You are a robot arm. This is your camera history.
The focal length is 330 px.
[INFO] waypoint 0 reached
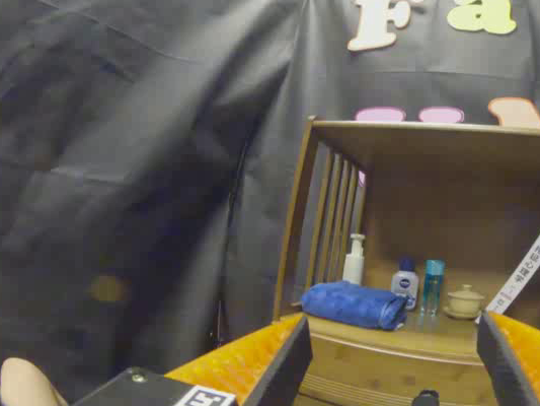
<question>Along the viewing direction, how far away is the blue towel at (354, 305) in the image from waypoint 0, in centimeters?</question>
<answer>~52.2 centimetres.</answer>
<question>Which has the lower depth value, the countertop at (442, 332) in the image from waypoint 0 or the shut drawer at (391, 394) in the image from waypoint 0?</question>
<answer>The shut drawer.</answer>
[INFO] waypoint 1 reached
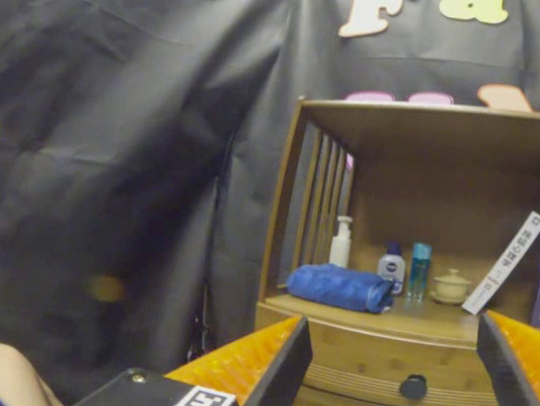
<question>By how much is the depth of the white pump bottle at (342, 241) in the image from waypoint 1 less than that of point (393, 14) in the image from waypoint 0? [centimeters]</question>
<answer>27.6 centimetres.</answer>
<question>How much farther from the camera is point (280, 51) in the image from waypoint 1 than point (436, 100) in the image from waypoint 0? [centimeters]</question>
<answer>20.9 centimetres.</answer>
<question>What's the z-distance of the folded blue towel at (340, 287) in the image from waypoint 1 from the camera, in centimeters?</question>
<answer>~52.8 centimetres.</answer>
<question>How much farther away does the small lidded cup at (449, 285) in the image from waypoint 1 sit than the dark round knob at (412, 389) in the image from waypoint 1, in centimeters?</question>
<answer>~21.8 centimetres.</answer>
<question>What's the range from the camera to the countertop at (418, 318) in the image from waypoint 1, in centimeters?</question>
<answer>~49.3 centimetres.</answer>
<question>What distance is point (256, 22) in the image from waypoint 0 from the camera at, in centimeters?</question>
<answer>~102.2 centimetres.</answer>
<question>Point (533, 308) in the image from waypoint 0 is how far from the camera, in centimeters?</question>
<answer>~54.0 centimetres.</answer>
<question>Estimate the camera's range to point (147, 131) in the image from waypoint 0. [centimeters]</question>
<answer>~75.8 centimetres.</answer>
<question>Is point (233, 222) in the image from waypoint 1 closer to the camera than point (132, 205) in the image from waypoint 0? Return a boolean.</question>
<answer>False</answer>
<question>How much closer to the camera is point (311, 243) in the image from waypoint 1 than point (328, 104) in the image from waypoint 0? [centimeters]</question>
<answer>34.2 centimetres.</answer>
